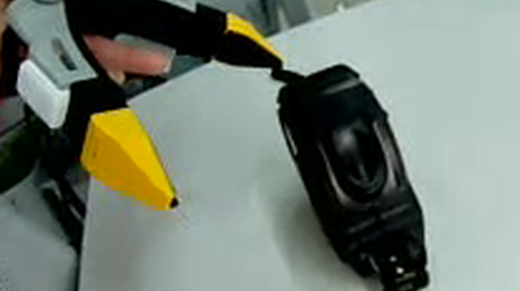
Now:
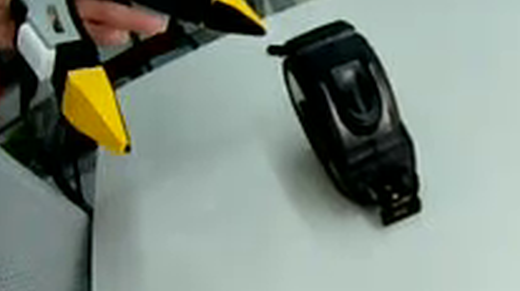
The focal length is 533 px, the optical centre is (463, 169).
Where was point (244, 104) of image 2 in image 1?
[243, 139]
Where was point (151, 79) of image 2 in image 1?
[145, 101]
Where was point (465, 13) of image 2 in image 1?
[485, 44]
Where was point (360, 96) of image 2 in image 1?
[361, 161]
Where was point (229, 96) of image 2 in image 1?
[228, 128]
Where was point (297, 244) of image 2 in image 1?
out of view
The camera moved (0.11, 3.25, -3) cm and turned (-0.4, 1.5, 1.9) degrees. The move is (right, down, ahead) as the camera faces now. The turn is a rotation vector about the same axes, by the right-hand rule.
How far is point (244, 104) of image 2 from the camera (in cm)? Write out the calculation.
In image 1: (243, 139)
Lens distortion: too large to triangulate
Depth by eye ≈ 39.0 cm
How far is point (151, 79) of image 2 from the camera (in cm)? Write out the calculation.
In image 1: (145, 101)
Lens distortion: too large to triangulate
Depth by eye ≈ 47.4 cm
